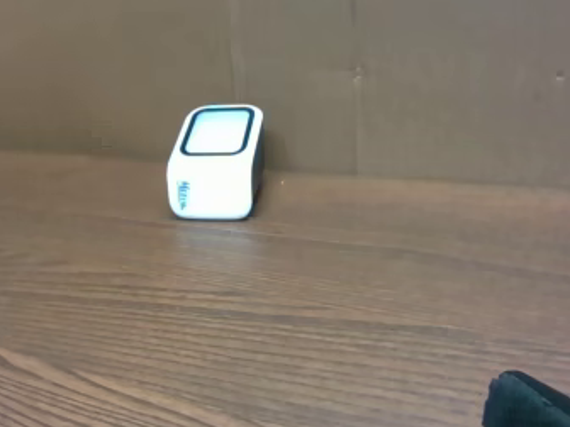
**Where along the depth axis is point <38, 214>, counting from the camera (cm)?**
60.5 cm.

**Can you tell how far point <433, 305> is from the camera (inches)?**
Approximately 16.7 in.

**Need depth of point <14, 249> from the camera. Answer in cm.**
Approximately 53.3 cm.

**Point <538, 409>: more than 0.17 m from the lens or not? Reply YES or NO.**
NO

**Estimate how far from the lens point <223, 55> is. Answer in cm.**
About 64.7 cm.

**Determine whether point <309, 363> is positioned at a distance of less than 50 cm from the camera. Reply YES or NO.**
YES

